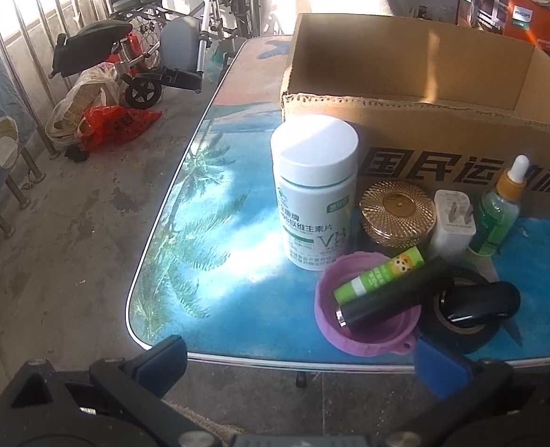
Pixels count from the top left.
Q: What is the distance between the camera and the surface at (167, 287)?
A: 280 millimetres
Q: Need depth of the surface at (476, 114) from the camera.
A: 212 millimetres
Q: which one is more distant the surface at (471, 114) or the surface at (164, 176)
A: The surface at (164, 176)
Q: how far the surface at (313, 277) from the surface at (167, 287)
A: 121 millimetres
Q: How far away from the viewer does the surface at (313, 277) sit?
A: 271 millimetres
